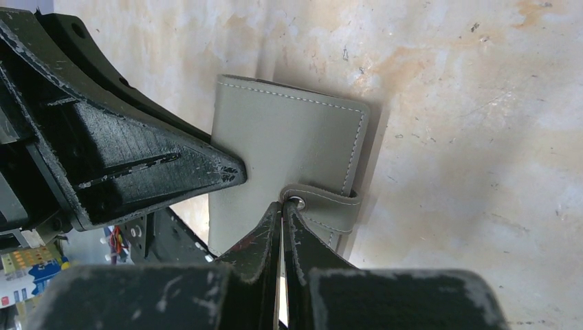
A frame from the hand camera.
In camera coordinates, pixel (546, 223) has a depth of 102 mm.
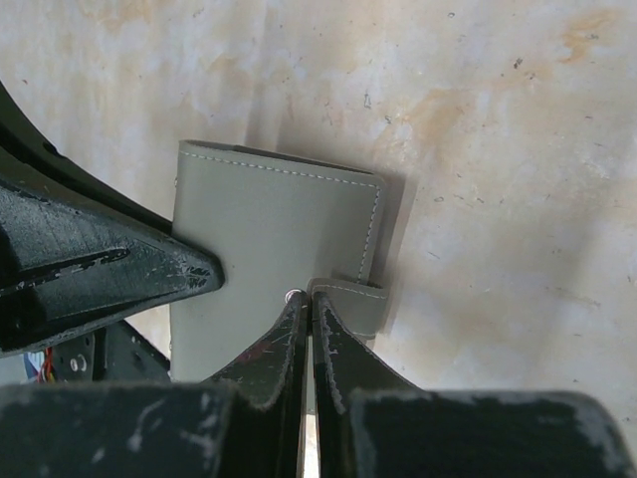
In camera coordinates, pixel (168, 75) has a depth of 238 mm.
